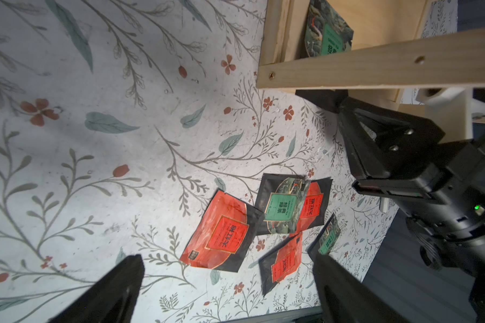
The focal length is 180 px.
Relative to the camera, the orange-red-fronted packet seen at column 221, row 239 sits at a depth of 20.4 cm.
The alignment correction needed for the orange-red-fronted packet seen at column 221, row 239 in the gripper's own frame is 0.5 cm left and 7.8 cm down.
